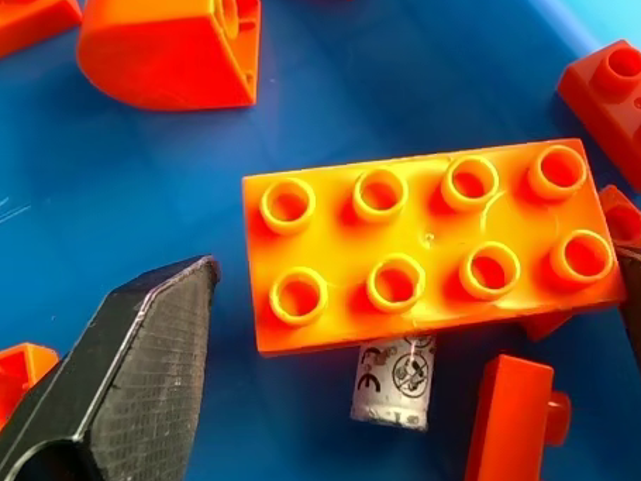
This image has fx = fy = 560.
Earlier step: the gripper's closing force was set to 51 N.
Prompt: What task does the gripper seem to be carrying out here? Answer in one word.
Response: Picking

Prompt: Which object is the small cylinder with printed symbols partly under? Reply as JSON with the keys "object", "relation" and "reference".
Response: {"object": "small printed cylinder", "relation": "partly under", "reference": "eight-studded toy brick"}

Prompt: If you measured straight from the point at 261,213 to the point at 226,164 with a ruler, what would you get? (Unit: millimetres) No need to be exact.
Response: Somewhere around 40 mm.

Prompt: hey which is further back, the point at 414,138 or the point at 261,213
Response: Looks like the point at 414,138.

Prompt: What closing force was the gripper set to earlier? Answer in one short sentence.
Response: The closing force was set to 51 N.

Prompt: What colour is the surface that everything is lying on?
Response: Blue

Prompt: What is the depth value of the grey metal battery near 390,382? (Unit: millimetres) No need to be exact.
Response: 94 mm from the camera.

